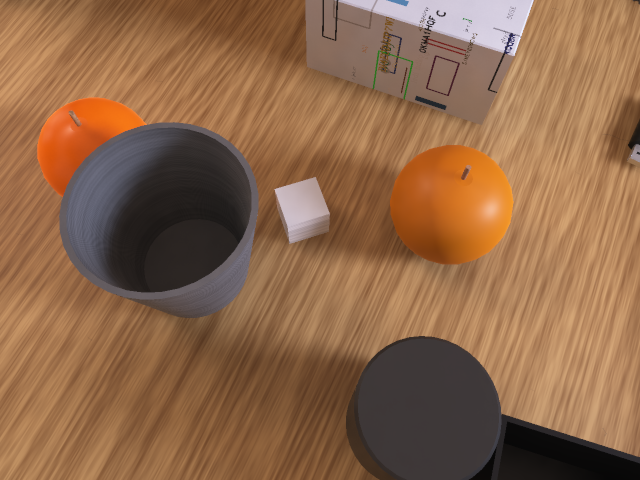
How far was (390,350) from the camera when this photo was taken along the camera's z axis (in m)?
0.227

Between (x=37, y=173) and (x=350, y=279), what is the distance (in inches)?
7.92

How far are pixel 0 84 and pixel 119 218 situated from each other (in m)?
0.162

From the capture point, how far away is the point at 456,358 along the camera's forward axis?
0.226 m

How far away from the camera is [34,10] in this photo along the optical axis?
0.390 metres

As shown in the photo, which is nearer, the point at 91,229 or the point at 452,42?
the point at 91,229

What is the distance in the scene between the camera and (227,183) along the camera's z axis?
11.04 inches

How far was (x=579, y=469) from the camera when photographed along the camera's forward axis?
10.67 inches

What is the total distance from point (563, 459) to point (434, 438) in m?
0.093

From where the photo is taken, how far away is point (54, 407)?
0.284m

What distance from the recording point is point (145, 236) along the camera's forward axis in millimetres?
308

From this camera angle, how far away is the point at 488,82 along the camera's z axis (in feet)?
1.045

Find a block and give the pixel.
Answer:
[302, 210]

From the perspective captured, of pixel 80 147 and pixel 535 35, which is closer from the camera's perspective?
pixel 80 147

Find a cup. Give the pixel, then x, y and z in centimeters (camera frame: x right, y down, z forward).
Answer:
(163, 218), at (-8.8, -1.2, 31.2)

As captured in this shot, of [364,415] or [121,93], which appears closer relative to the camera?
[364,415]

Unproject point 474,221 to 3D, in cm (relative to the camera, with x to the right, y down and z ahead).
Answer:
(7.5, -0.9, 26.9)

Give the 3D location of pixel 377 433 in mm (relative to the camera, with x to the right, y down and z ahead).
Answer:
(22, 75, 214)

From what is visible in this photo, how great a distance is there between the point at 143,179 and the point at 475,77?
0.635 ft
